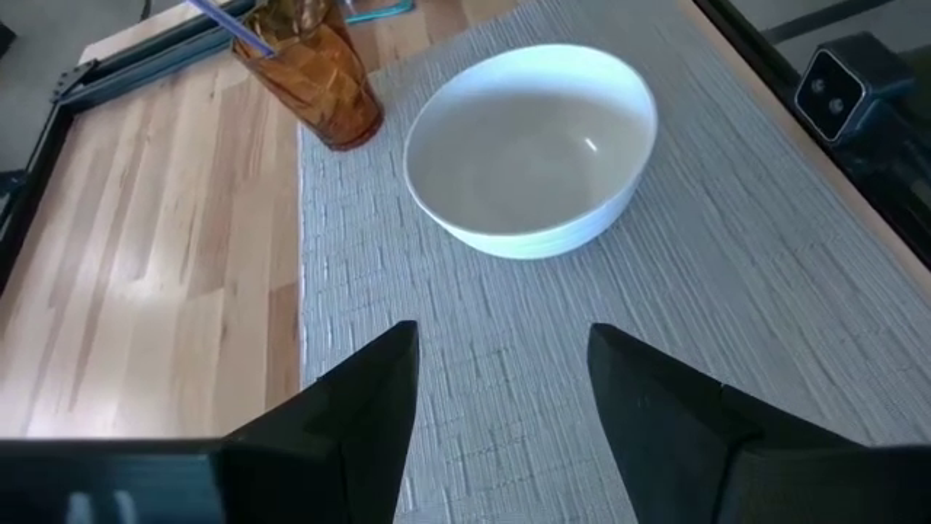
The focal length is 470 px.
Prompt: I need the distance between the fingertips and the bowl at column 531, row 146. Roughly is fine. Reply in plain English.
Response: roughly 11 inches

